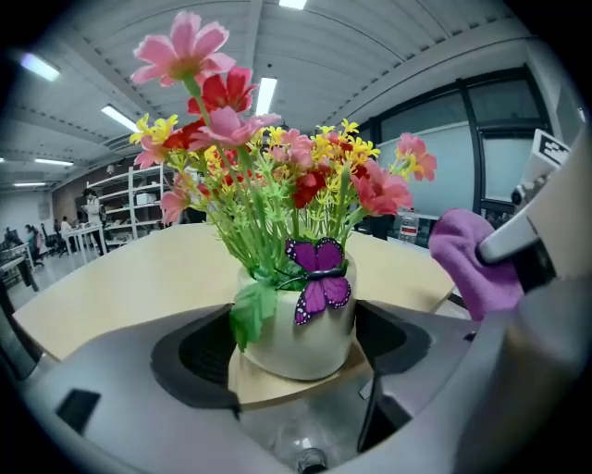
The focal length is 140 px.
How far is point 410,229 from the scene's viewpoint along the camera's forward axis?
1.684 m

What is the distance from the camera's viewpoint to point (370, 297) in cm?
19.6
